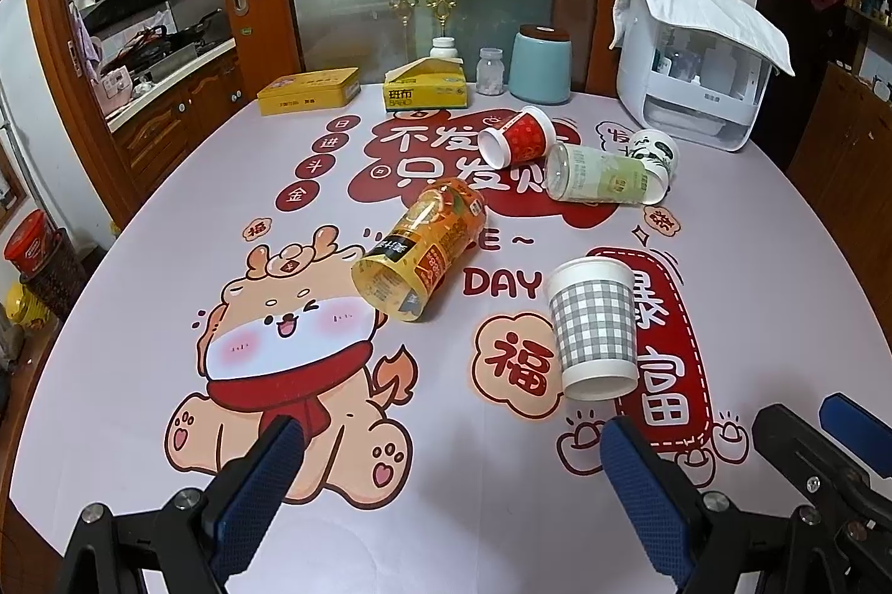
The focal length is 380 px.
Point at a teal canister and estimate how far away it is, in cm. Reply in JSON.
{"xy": [540, 64], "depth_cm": 52.3}
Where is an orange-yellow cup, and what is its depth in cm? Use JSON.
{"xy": [422, 257], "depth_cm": 27.8}
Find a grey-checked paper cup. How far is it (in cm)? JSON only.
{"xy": [593, 329], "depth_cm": 23.5}
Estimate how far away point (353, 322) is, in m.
0.309
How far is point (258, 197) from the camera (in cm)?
42.7
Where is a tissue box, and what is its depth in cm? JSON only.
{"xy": [425, 89], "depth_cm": 52.9}
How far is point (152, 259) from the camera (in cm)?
37.1
